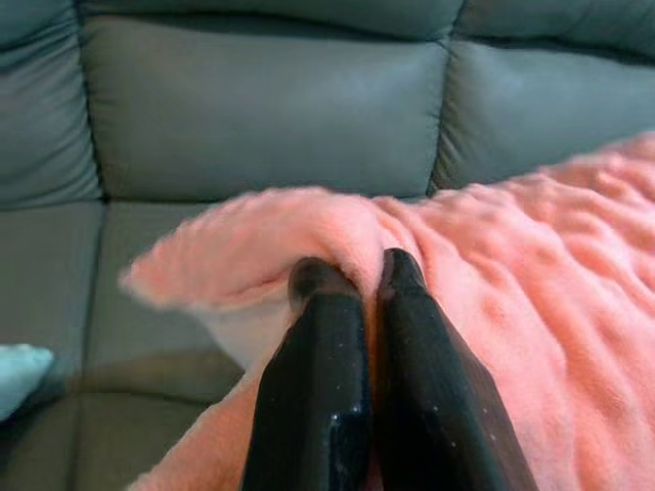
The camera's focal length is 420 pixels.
Check whether the distance from the camera to the spot at x=77, y=387 exceeds 80 cm. Answer yes or no.

no

Tell me how far into the scene the spot at x=522, y=70 sits, measured from the camera. Report lengths in centimeters. Digits only.

73.1

Give an estimate of the distance between the spot at x=8, y=150 and the spot at x=522, y=70. Report lengths in centimeters. Digits only.

79.4

Measure how far the spot at x=56, y=467 and the spot at x=433, y=102 are from each other. Report lengths in centimeters. Digits only.

68.5

distance from camera to the spot at x=433, y=102? Report lengths in centimeters. Digits only.

70.0

